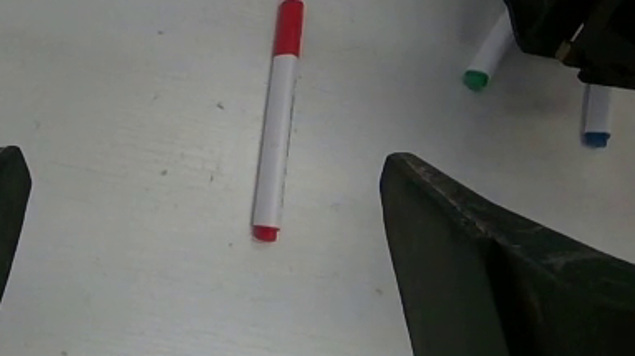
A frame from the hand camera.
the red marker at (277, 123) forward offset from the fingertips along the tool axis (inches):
4.5
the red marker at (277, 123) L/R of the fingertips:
right
